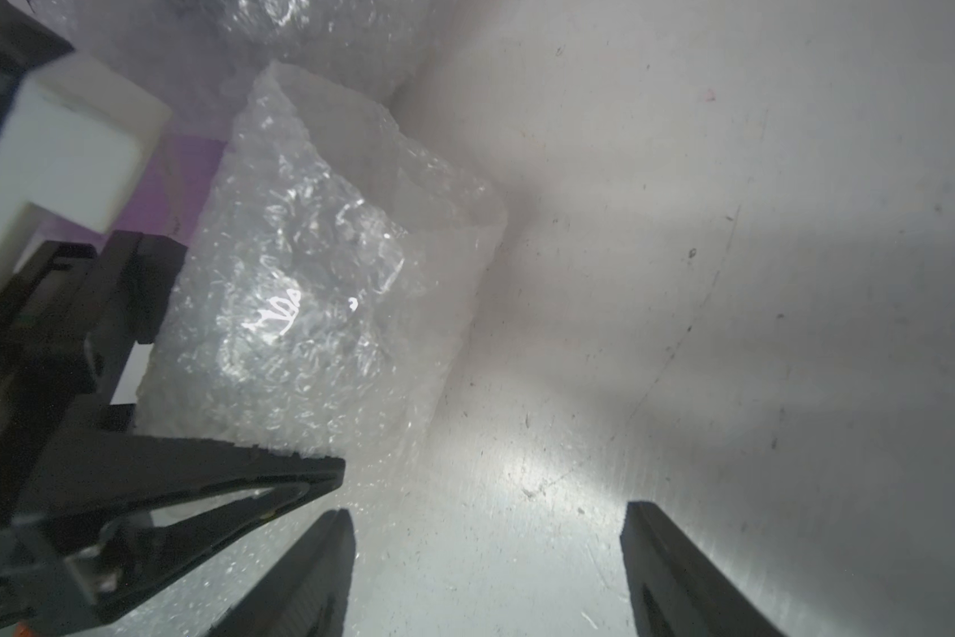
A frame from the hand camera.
Looking through the wrist camera, do I go up or down to face the bubble wrap at (x=185, y=22) head-on?
up
From the jaws, how far left or right is the bubble wrap at (x=185, y=22), in centimetres? Just the number. Positive means right.
-10.3
What's the approach distance from the fingertips to the bubble wrap at (x=185, y=22), in centimetres? Just the number.
10.7
